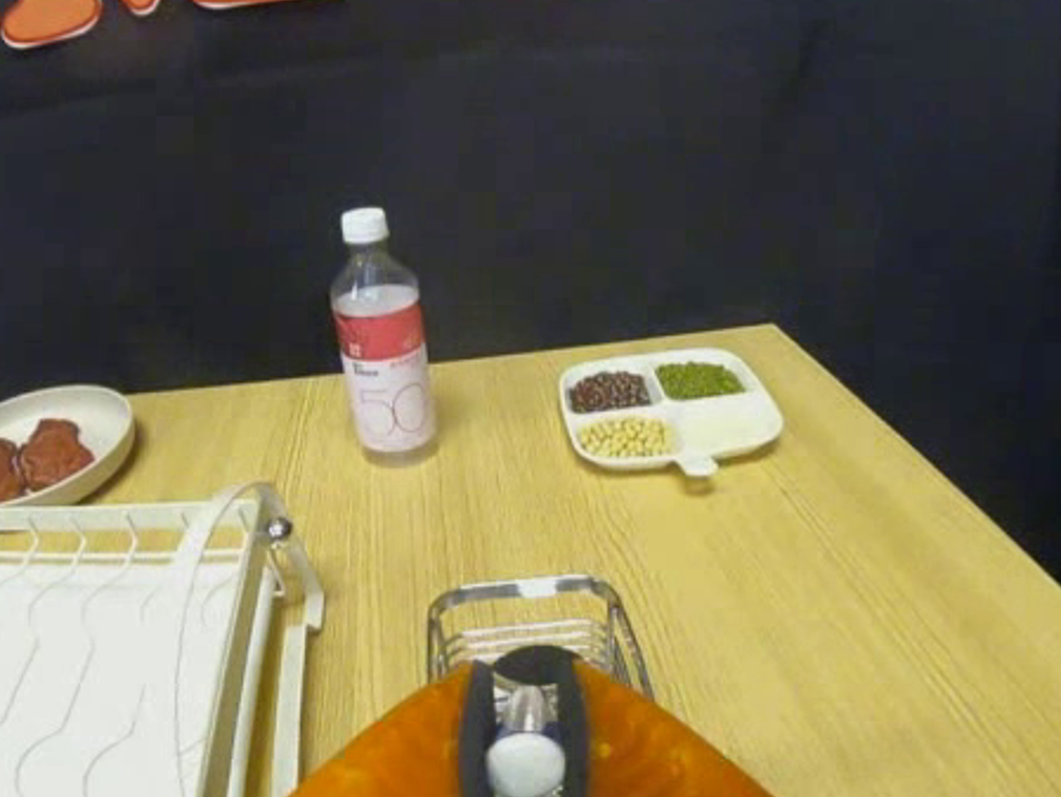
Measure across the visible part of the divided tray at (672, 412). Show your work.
Real span ≈ 14.5 cm
Edges: (565, 429), (776, 403)
Apparent span = √((776 − 565)² + (429 − 403)²) = 213 px
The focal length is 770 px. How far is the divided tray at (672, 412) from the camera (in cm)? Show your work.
Depth = focal length × real span / apparent span = 770 × 14.5 / 213 = 52.4 cm
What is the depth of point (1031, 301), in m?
0.720
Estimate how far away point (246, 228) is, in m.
0.670
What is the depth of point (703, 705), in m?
0.289
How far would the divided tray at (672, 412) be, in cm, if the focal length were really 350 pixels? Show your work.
Depth = focal length × real span / apparent span = 350 × 14.5 / 213 = 23.8 cm
